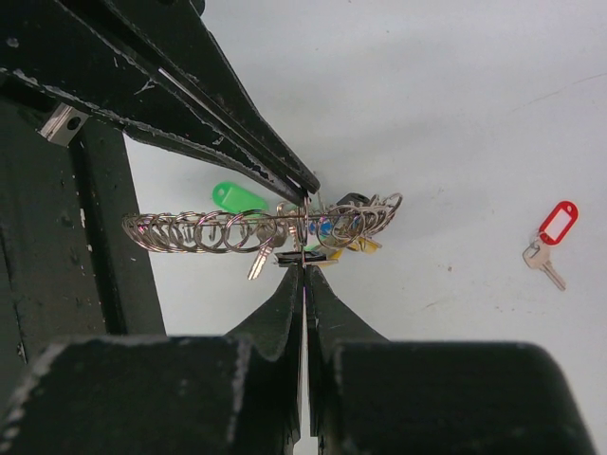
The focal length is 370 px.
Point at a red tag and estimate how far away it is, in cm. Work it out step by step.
Location: (560, 222)
Endpoints: (549, 216), (569, 230)
Span in pixels = sqrt((569 - 549)^2 + (230 - 216)^2) = 24 px
True span: about 2.4 cm
Depth = focal length * true span / span in pixels = 370 * 2.4 / 24 = 37.0 cm
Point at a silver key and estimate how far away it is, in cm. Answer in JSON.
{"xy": [536, 256], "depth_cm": 34.0}
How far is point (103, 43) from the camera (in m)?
0.088
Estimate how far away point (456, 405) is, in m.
0.031
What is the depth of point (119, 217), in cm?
30.1
